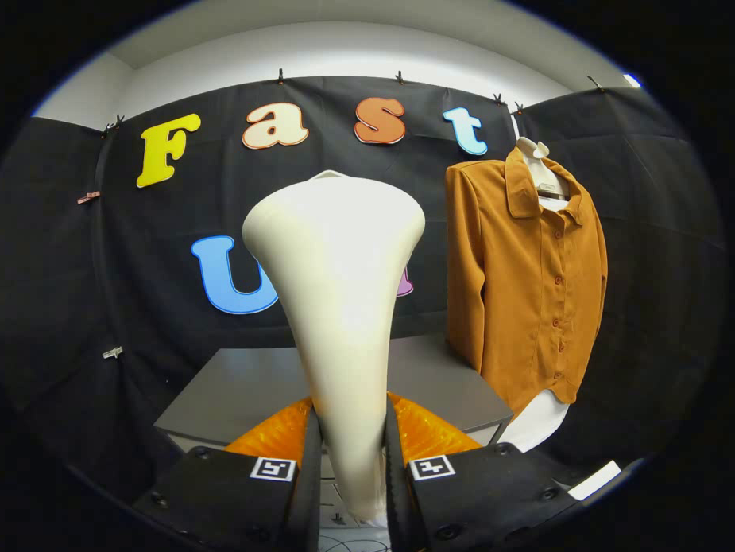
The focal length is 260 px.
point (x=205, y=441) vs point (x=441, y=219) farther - point (x=441, y=219)
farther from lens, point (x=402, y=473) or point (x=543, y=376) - point (x=543, y=376)
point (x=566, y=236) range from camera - 40.1cm
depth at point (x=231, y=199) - 72.2cm
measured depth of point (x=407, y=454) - 7.3cm
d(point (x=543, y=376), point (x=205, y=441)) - 61.4cm
